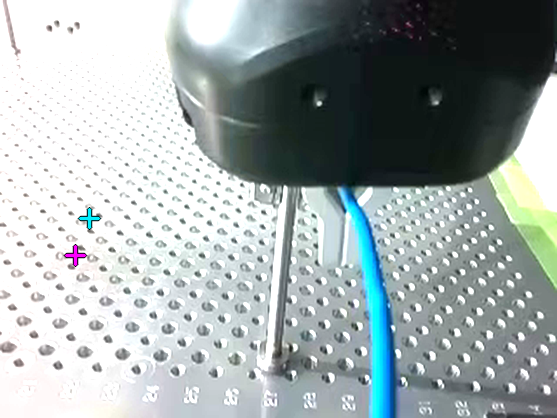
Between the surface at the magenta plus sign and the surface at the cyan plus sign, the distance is 4 centimetres.
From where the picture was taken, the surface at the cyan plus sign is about 39 centimetres away.
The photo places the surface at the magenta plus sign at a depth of 35 centimetres.
